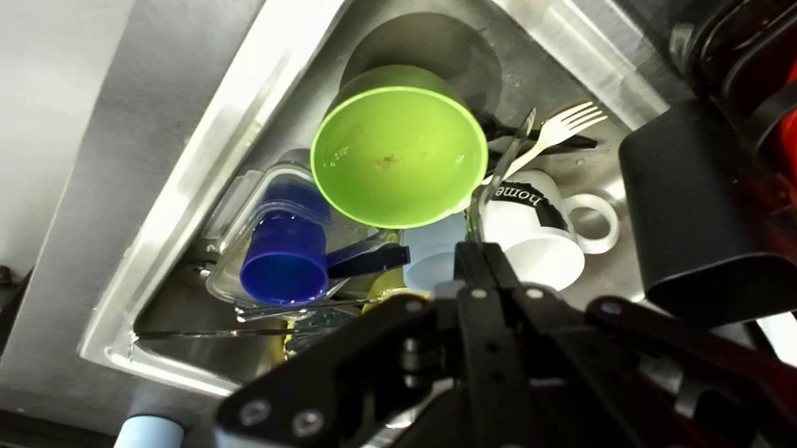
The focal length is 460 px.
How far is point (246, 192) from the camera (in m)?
0.486
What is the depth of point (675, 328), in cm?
11.1
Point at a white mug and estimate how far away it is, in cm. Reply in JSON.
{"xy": [527, 210], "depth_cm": 43.5}
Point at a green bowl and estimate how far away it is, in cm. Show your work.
Position in the image: (400, 144)
Endpoints: (364, 222), (441, 78)
Size in pixels = √((441 − 364)² + (222 − 78)²) = 163 px
True size ≈ 14.2 cm
Distance from the camera = focal length × true size ÷ size in pixels = 460 × 14.2 ÷ 163 = 40.1 cm
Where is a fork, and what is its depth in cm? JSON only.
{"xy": [582, 116], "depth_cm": 43.0}
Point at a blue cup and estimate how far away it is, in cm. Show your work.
Position in the image: (283, 269)
Endpoints: (283, 305), (286, 183)
Size in pixels = √((286 − 283)² + (305 − 183)²) = 122 px
True size ≈ 12.1 cm
Distance from the camera = focal length × true size ÷ size in pixels = 460 × 12.1 ÷ 122 = 45.6 cm
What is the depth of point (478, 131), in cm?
35.2
